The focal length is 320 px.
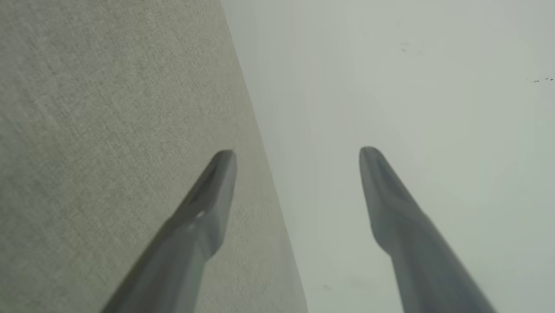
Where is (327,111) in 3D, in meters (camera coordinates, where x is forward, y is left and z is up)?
(0.636, -0.101, 0.094)

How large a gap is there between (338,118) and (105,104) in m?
0.514

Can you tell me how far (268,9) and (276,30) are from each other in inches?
1.50

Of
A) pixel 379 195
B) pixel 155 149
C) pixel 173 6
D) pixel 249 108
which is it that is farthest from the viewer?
pixel 249 108

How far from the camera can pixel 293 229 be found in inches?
33.37

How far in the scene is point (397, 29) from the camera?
52.4 cm

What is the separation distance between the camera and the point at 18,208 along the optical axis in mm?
137

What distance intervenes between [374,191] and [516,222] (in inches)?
34.67

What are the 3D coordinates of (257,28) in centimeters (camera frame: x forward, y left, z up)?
(56.1, 3.8, 23.2)

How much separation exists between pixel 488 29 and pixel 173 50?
0.535 metres

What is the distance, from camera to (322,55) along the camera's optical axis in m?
0.572

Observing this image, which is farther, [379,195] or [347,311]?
[347,311]

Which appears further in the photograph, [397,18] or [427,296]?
[397,18]

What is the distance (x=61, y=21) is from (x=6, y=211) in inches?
3.58

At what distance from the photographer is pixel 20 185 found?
0.453ft

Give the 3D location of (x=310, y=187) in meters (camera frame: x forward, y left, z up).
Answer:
(0.761, -0.079, -0.074)

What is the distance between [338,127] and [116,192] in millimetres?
525

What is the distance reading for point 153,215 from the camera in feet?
0.694

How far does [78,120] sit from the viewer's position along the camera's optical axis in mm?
164

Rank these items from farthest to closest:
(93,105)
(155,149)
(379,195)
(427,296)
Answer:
(155,149), (93,105), (379,195), (427,296)

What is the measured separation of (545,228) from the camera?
2.399ft

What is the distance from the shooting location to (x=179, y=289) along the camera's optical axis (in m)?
0.069

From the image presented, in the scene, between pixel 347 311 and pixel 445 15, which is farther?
pixel 347 311
